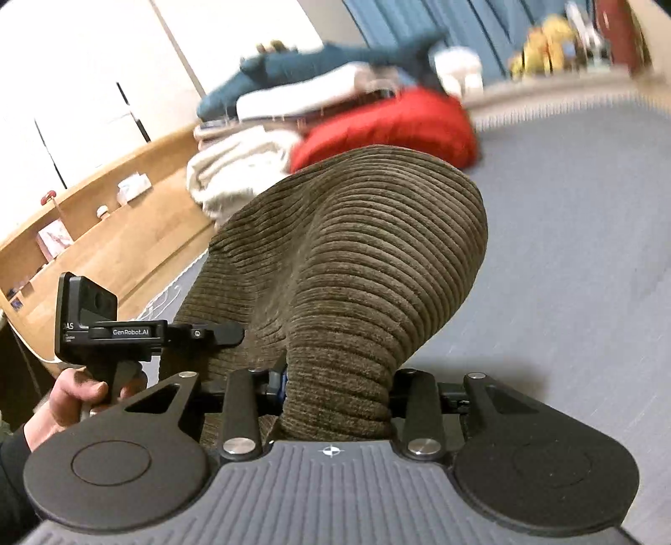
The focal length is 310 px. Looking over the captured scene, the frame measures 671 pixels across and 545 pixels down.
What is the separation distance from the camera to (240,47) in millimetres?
1281

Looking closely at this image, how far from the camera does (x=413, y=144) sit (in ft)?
2.660

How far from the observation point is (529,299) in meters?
0.358

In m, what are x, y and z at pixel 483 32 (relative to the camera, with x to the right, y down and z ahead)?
(0.924, -1.589, 1.339)

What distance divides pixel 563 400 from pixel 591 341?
0.084 meters

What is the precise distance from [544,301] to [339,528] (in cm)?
40.3

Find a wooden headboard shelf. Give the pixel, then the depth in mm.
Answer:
(84,227), 990 mm

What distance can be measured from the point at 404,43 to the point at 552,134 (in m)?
0.582

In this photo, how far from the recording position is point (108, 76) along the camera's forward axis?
1076mm

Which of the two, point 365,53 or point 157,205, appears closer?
point 365,53

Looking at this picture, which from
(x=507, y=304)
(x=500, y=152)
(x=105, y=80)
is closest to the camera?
(x=507, y=304)

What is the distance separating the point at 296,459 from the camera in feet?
0.184

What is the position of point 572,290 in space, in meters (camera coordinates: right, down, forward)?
(0.306, 0.008, 0.327)

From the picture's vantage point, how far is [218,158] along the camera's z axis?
1.207 metres

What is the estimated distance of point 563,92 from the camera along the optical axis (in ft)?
3.023

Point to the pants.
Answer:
(369, 252)

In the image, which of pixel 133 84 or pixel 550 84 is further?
pixel 133 84

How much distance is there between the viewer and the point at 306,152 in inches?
38.34

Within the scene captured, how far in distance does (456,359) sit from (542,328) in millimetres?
113
